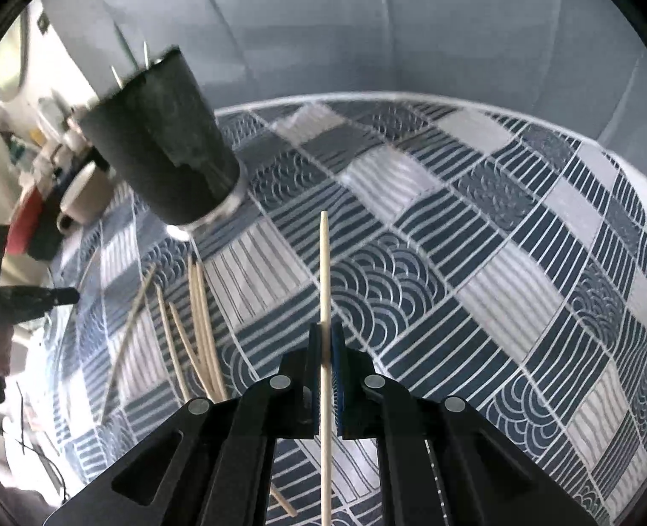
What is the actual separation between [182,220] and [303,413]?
22.9 centimetres

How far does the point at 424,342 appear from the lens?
0.161 metres

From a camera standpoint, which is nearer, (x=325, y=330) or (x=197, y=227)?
(x=325, y=330)

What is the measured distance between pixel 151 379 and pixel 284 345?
134mm

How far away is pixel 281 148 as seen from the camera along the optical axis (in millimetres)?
283

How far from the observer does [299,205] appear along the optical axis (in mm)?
235

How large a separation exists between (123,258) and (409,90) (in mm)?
431

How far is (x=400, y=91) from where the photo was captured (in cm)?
28.8

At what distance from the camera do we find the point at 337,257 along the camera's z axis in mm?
202

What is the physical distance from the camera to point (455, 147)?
23.9 cm

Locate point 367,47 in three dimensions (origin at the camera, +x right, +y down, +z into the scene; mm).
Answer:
(55, -266, 238)

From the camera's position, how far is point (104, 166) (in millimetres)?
417

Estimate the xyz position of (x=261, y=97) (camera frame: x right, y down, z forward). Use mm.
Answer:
(-96, -258, 341)

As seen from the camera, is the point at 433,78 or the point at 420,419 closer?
the point at 420,419

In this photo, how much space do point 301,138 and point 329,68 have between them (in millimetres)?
118

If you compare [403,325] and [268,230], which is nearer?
[403,325]

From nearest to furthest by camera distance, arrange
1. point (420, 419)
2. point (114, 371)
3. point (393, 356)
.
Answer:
point (420, 419) < point (393, 356) < point (114, 371)

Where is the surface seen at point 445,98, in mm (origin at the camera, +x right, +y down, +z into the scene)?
(165, -222, 275)

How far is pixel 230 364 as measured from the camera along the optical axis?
17.7cm

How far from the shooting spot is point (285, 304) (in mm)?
192

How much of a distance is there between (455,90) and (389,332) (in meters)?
0.317

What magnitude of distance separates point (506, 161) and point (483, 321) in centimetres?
18.7

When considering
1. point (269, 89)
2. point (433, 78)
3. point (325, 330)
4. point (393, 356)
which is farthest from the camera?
point (269, 89)
